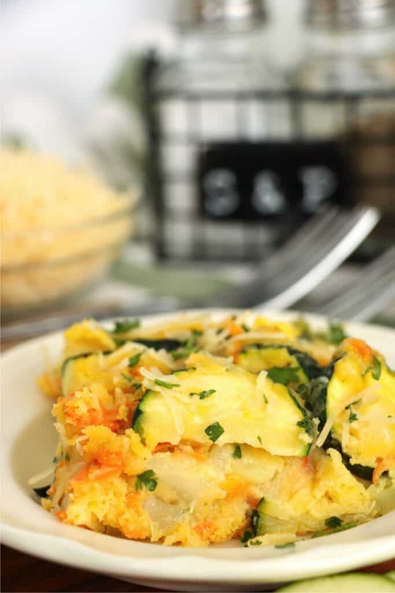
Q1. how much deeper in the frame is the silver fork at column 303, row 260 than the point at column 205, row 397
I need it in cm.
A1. 21.0 cm more distance.

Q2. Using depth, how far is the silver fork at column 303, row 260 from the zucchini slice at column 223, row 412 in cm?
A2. I get 21.6 cm.

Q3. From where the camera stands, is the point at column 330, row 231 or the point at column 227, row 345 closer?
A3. Pretty sure it's the point at column 227, row 345.

